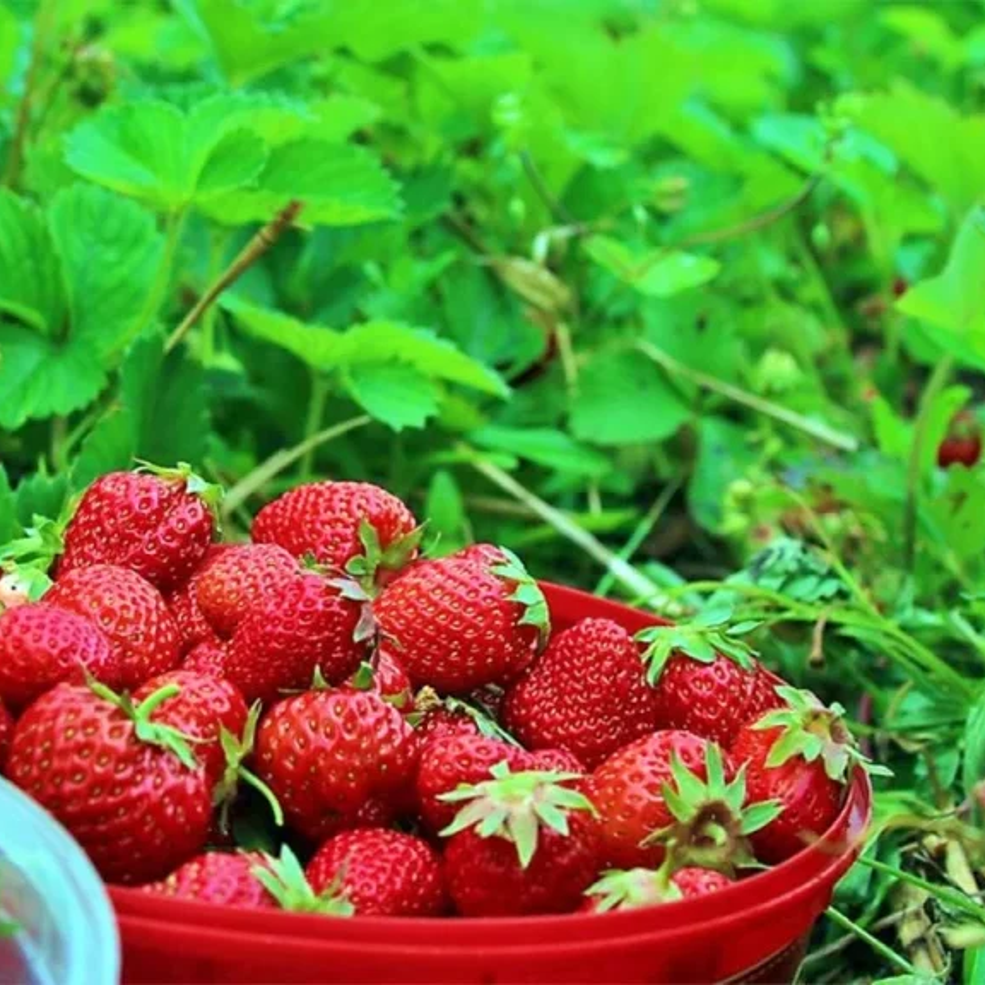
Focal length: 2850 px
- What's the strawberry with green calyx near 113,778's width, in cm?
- Approx. 3.4 cm
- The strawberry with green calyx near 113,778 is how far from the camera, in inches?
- Approx. 17.2 in
